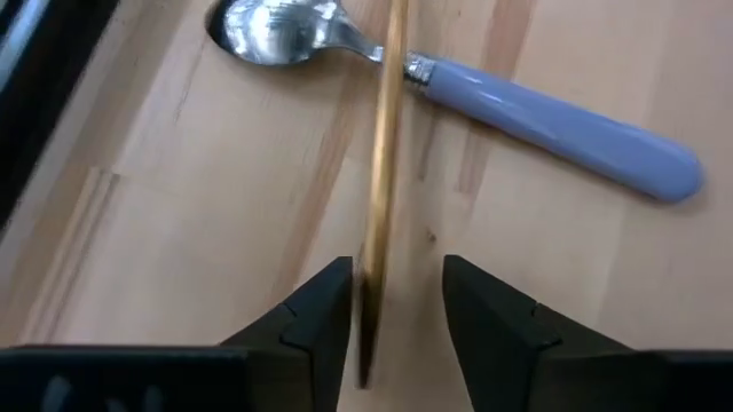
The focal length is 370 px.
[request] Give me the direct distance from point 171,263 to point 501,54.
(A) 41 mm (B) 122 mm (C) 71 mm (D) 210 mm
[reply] (B)
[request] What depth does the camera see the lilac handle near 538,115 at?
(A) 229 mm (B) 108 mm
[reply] (B)
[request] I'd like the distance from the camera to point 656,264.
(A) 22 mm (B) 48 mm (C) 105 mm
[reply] (C)
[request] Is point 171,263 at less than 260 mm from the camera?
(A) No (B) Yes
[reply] (B)
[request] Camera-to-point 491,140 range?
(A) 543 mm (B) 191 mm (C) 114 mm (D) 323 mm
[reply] (C)
